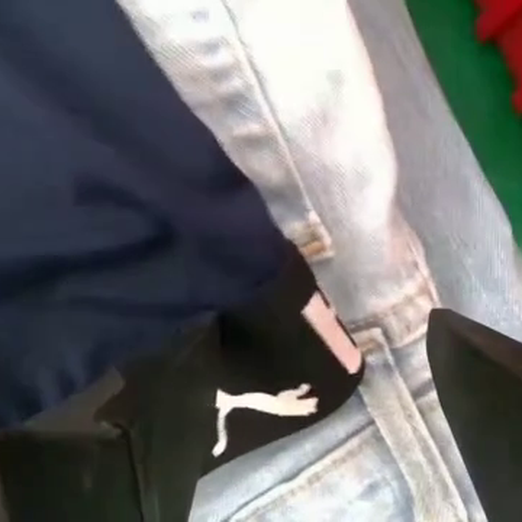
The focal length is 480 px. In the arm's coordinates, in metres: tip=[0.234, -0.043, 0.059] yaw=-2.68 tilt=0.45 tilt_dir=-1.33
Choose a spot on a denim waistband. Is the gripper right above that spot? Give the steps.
Denim waistband: at (371, 326)
Spot straight below the gripper: (310, 338)
Error right in the picture ≈ 0.021 m
Error up in the picture ≈ 0.002 m
Picture right, in the arm's axes = (cos(yaw), sin(yaw)) = (cos(-2.68), sin(-2.68)) = (-0.895, -0.445)
Picture up, in the arm's axes = (-sin(yaw), cos(yaw)) = (0.445, -0.895)
Move = error right * picture right + error up * picture up = 0.021 * (-0.895, -0.445) + 0.002 * (0.445, -0.895) = (-0.018, -0.011) m
Goal = tip + move = (0.234, -0.043) + (-0.018, -0.011) = (0.216, -0.054) m
Distance to move = sqrt((-0.018)^2 + (-0.011)^2) = 0.021 m
Lined up (within 0.02 m)? 0.021 >= 0.02, so no
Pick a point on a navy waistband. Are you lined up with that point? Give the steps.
Navy waistband: at (176, 261)
Spot straight below the gripper: (310, 338)
Error right in the picture ≈ -0.035 m
Error up in the picture ≈ 0.020 m
Picture right, in the arm's axes = (cos(yaw), sin(yaw)) = (cos(-2.68), sin(-2.68)) = (-0.895, -0.445)
Picture up, in the arm's axes = (-sin(yaw), cos(yaw)) = (0.445, -0.895)
Move = error right * picture right + error up * picture up = -0.035 * (-0.895, -0.445) + 0.020 * (0.445, -0.895) = (0.040, -0.002) m
Goal = tip + move = (0.234, -0.043) + (0.040, -0.002) = (0.274, -0.045) m
Distance to move = sqrt(0.040^2 + (-0.002)^2) = 0.040 m
Lined up (within 0.02 m)? 0.040 >= 0.02, so no
